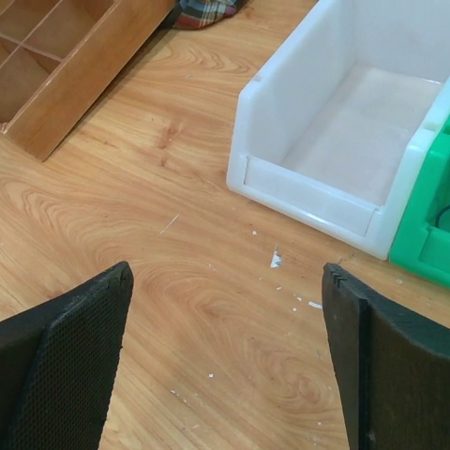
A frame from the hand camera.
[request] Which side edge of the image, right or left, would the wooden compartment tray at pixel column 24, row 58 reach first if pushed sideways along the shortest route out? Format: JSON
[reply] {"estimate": "left"}
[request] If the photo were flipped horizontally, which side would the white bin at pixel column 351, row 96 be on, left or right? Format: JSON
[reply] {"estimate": "left"}
